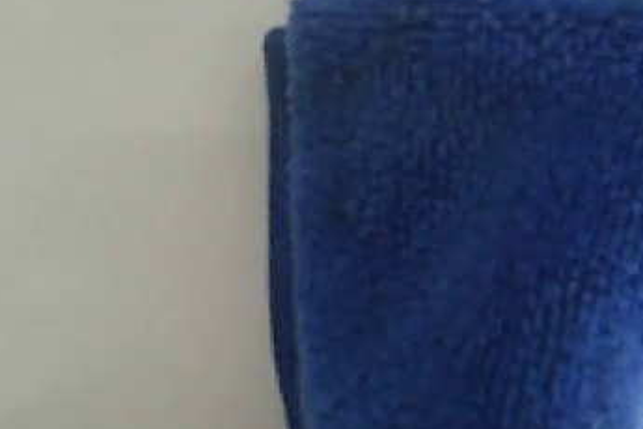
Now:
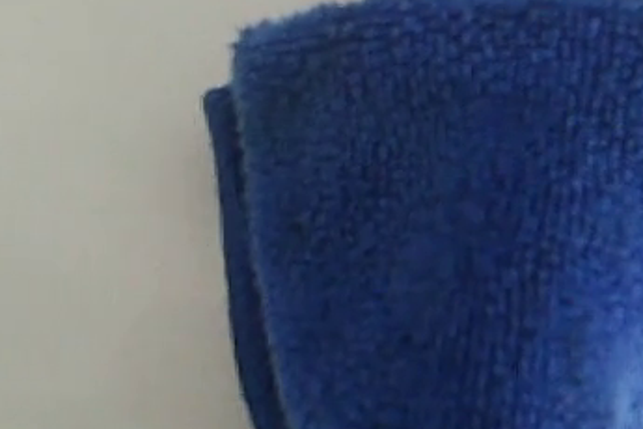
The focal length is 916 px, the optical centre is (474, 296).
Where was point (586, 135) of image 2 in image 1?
moved
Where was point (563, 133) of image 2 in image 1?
moved
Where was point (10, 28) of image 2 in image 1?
out of view
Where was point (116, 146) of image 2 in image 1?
out of view
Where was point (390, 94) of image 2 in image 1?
moved
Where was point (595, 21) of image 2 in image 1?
moved
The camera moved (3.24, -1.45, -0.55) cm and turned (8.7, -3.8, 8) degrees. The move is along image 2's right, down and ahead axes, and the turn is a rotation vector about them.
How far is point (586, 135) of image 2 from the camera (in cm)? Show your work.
Match in image 1: it moved, so can't triangulate
Depth by eye ~ 9.2 cm
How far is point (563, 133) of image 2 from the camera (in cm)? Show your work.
Match in image 1: it moved, so can't triangulate
Depth by eye ~ 9.1 cm
